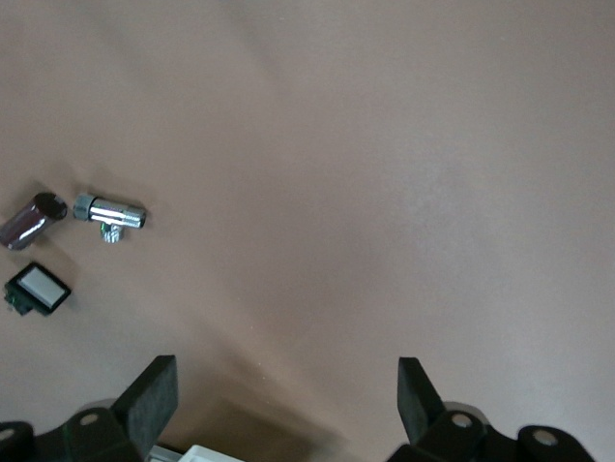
### How far back from the lens is the surface at (405,221)?
about 35.2 cm

### Is the surface at (373,412) nearer the camera than the surface at (442,219) is? Return a boolean.
false

### Range to the surface at (212,172)?
about 33.7 cm

